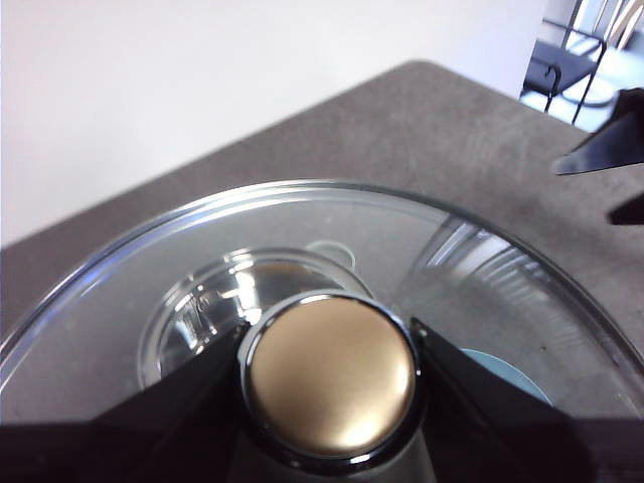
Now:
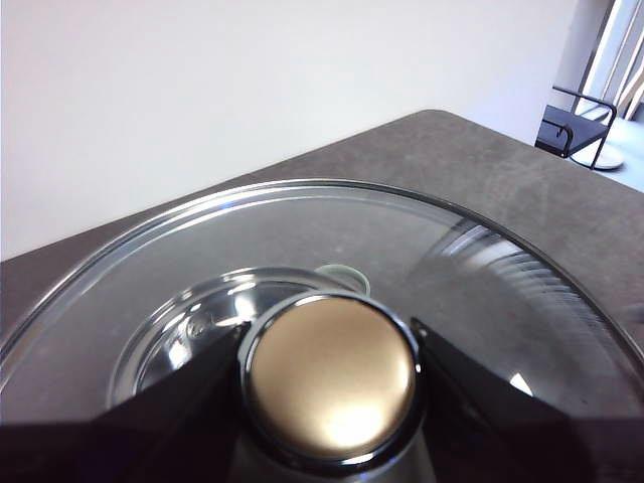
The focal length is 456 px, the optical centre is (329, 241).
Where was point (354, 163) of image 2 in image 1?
[341, 124]
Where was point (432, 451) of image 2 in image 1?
on the gripper
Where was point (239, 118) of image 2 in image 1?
[226, 86]
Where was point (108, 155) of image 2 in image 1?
[102, 133]
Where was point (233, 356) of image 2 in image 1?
on the gripper
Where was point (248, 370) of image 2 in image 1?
moved
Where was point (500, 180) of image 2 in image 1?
[482, 137]
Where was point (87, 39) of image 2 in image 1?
[72, 24]
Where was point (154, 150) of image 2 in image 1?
[146, 124]
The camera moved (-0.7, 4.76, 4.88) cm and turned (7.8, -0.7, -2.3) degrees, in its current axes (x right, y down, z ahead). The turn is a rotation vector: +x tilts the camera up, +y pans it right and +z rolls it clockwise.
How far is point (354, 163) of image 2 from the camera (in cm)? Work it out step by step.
In image 1: (341, 124)
Lens distortion: small
Corrected for the turn = (341, 124) rotated by (-7.8, 0.7, 2.3) degrees = (350, 189)
Disparity in y = 189 - 163 = 26 px
Pixels from centre = 189 - 241 = -52 px
Depth = (focal length * move down - pixels from centre * move ahead) / disparity = (456 * 4.76 - (-52) * 4.88) / 26 = (2170.56 - (-253.76)) / 26 = 2424.32 / 26 = 93.2 cm
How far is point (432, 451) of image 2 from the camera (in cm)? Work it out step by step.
In image 1: it moves with the camera, so can't triangulate
Estimated depth ≈ 10.7 cm
